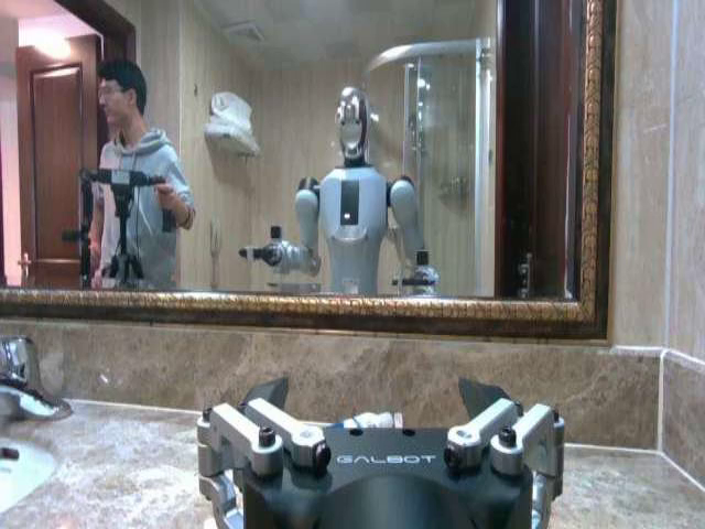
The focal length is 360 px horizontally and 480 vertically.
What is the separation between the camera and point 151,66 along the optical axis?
7.309 ft

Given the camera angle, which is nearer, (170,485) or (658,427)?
(170,485)

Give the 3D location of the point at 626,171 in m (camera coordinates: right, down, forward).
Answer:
(0.434, -0.121, 0.573)

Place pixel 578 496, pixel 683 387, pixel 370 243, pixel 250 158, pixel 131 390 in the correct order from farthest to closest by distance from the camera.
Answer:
pixel 250 158 → pixel 370 243 → pixel 131 390 → pixel 683 387 → pixel 578 496

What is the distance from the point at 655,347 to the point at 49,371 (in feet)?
3.764

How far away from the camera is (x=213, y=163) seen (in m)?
2.590

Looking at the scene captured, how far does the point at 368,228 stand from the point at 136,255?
3.601 feet

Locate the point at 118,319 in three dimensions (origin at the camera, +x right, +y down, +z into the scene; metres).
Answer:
(-0.486, 0.072, 0.723)

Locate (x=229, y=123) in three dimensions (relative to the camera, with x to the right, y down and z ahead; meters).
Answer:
(-0.903, -0.785, 2.530)

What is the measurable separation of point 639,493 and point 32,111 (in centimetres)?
303.8

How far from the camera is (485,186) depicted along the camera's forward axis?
213.3 cm

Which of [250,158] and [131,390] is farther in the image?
[250,158]

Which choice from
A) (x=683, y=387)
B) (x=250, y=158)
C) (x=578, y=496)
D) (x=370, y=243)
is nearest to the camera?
(x=578, y=496)

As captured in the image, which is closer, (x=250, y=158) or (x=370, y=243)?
(x=370, y=243)

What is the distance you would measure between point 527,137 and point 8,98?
296.1 cm

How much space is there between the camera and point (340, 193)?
142.9 cm

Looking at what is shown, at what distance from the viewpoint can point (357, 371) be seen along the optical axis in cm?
64.4

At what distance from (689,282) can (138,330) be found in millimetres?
948

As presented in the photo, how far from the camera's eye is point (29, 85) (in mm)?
2164

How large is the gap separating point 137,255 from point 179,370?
118.6 cm

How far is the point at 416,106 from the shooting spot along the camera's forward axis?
2.351 m

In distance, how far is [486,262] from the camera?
6.897 feet

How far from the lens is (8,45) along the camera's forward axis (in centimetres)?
214.5
